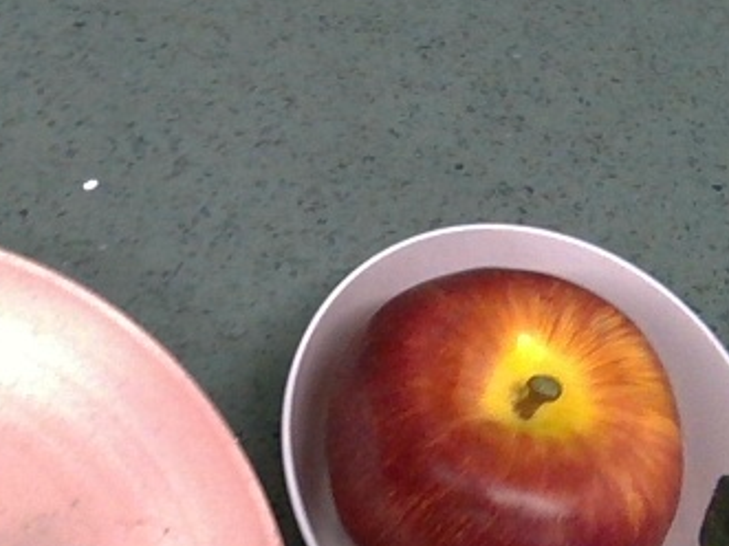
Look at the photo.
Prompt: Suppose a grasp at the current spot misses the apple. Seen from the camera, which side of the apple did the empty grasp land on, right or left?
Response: left

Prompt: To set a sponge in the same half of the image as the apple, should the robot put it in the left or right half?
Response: right

